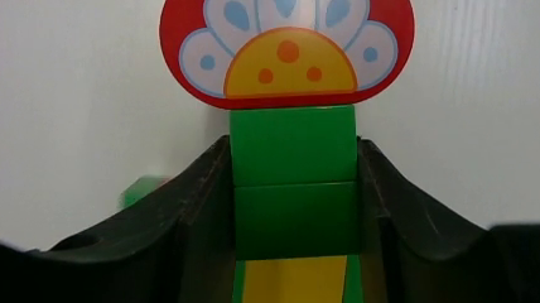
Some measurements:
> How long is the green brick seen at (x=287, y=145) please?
The length of the green brick seen at (x=287, y=145) is about 3.3 cm.
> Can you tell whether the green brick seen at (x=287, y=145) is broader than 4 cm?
No
